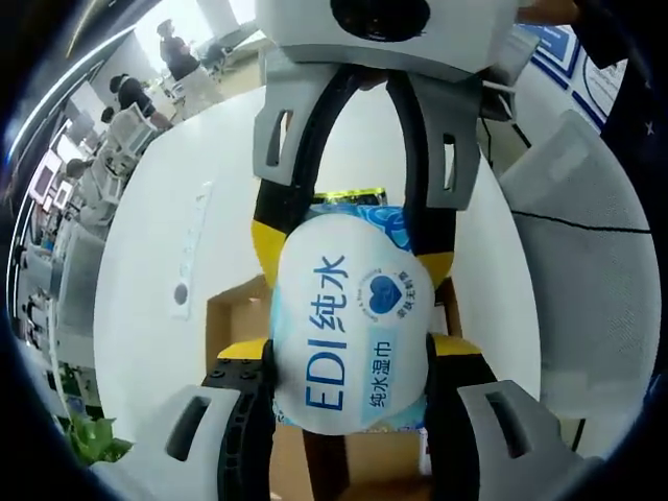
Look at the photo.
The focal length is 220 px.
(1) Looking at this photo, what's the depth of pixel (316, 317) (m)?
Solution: 0.095 m.
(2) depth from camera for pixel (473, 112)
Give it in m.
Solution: 0.069 m.
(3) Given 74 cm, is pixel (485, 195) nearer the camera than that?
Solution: Yes.
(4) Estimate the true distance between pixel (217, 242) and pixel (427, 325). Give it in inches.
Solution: 14.7 in.
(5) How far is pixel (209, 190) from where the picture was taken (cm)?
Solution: 41.2 cm.
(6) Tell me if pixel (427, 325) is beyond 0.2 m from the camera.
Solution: No.
